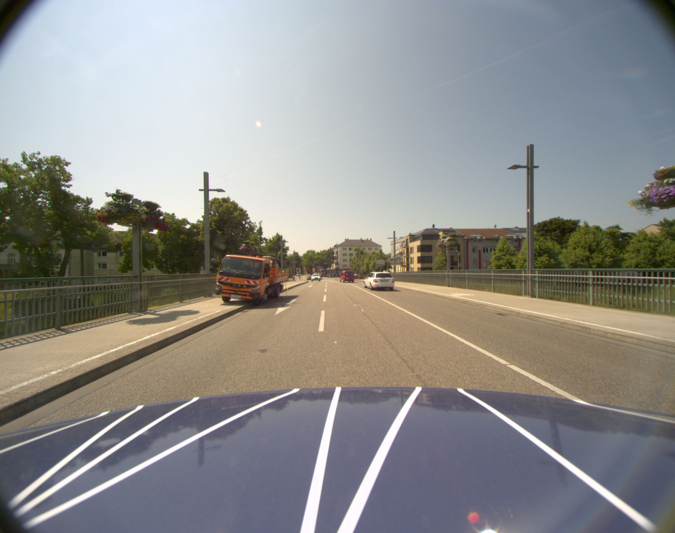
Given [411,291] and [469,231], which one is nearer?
[411,291]

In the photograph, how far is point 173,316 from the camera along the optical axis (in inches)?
324

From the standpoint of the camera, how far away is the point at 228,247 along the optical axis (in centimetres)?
4299

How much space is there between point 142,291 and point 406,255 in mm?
63281

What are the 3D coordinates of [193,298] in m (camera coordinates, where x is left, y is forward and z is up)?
(7.29, 11.85, -1.46)

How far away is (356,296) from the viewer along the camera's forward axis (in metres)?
14.9

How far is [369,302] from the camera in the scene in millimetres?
12052

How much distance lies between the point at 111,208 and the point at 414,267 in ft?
194

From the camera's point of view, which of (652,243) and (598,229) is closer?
(652,243)

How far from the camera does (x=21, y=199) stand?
32.2 m

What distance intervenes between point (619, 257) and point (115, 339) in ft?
164

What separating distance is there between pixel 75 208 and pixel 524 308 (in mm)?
52525

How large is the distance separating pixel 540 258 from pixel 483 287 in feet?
87.8

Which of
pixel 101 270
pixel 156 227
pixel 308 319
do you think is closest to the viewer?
pixel 308 319

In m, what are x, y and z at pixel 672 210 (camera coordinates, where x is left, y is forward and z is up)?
(-8.92, 6.34, 1.57)

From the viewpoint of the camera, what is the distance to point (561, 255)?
129 ft

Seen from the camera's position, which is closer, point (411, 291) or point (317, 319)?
point (317, 319)

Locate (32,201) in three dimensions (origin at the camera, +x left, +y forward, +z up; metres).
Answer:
(42.60, 33.01, 9.45)

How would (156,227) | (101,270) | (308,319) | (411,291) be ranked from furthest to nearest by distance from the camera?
(101,270) → (411,291) → (156,227) → (308,319)

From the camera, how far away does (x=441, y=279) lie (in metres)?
19.5

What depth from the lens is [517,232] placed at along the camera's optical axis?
59.3 meters

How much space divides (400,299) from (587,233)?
39.5 meters

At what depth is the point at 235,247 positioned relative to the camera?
134ft
